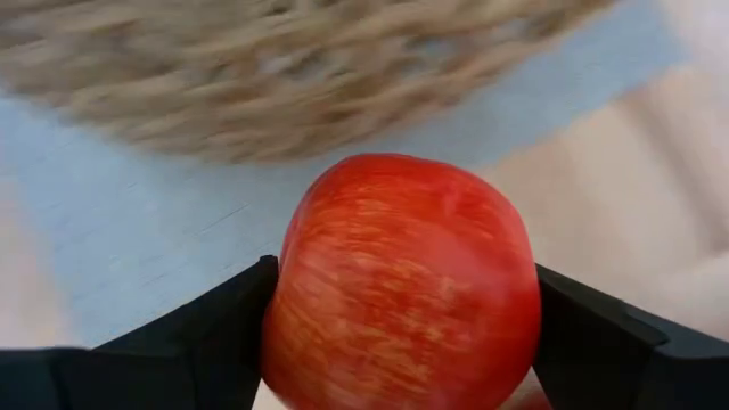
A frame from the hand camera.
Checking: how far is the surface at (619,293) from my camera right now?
18.5 cm, roughly.
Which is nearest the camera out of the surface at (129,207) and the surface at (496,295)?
Looks like the surface at (496,295).
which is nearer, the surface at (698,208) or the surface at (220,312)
The nearer one is the surface at (220,312).
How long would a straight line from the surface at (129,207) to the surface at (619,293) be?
Roughly 27.0 cm in a straight line.
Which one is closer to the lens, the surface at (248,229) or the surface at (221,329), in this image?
It looks like the surface at (221,329) is nearer.
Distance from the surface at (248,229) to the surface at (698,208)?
23.2 cm
